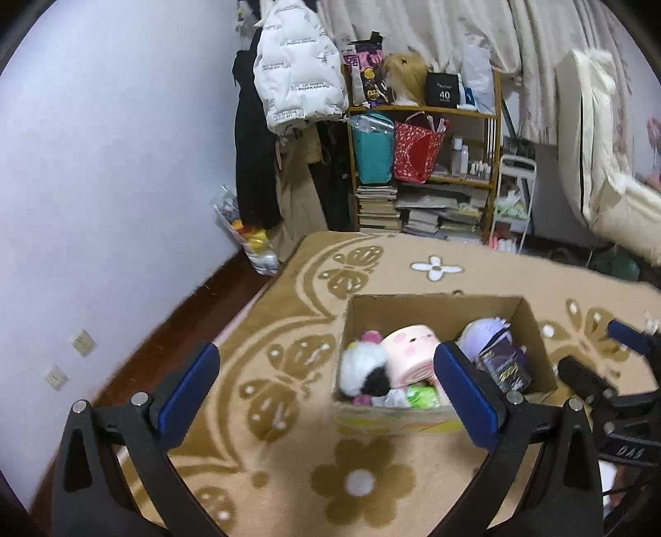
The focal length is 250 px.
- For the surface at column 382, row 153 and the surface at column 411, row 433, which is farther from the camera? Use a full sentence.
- From the camera's viewpoint, the farther of the surface at column 382, row 153 and the surface at column 411, row 433 is the surface at column 382, row 153.
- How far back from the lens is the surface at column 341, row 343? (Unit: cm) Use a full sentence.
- The distance from the camera to the surface at column 341, row 343 is 25.5 centimetres.
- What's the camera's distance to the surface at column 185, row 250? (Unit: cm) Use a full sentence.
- The picture puts the surface at column 185, row 250 at a depth of 104.4 centimetres.
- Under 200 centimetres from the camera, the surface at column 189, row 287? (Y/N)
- Y
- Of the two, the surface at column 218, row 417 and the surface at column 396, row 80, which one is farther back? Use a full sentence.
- Ranking the surface at column 218, row 417 and the surface at column 396, row 80 by depth, the farther comes out as the surface at column 396, row 80.
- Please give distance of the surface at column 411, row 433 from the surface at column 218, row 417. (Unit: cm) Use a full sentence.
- The 3D distance between the surface at column 411, row 433 and the surface at column 218, row 417 comes to 26.5 centimetres.
